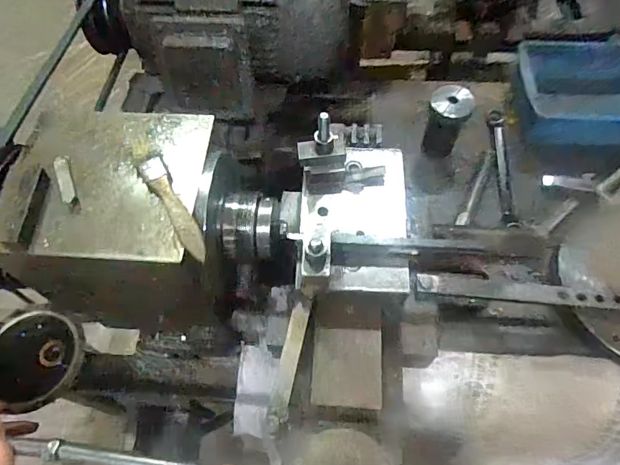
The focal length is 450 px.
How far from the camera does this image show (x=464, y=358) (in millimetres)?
554

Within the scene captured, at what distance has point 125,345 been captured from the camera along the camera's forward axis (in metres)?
0.605

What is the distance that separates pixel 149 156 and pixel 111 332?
31.3 cm

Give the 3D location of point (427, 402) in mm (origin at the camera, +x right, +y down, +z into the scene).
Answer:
(147, 214, 567)

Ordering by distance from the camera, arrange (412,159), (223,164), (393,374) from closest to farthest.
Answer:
(393,374) → (223,164) → (412,159)

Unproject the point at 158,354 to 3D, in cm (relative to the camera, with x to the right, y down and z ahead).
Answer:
(-20.8, 16.8, 61.5)

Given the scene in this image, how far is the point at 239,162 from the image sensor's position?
0.688 m

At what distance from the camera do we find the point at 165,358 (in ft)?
2.020

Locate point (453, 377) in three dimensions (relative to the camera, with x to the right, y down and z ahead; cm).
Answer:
(17.4, 17.7, 55.0)

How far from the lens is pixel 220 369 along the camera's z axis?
2.026ft

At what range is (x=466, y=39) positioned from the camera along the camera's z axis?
0.943 meters

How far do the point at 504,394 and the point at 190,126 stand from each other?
476 millimetres

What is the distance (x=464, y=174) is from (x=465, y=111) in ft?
0.359

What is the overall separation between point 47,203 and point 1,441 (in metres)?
0.240

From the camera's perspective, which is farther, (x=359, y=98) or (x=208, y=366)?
(x=359, y=98)

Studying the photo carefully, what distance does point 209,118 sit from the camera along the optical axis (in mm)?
418

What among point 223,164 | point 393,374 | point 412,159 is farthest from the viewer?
point 412,159

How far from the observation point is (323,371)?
446 mm

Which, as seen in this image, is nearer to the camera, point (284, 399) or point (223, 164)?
point (284, 399)

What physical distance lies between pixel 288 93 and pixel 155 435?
53.1 centimetres

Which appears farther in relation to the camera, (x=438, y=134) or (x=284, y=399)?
(x=438, y=134)

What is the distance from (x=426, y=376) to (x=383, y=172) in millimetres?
259

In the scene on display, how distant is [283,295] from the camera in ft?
1.640
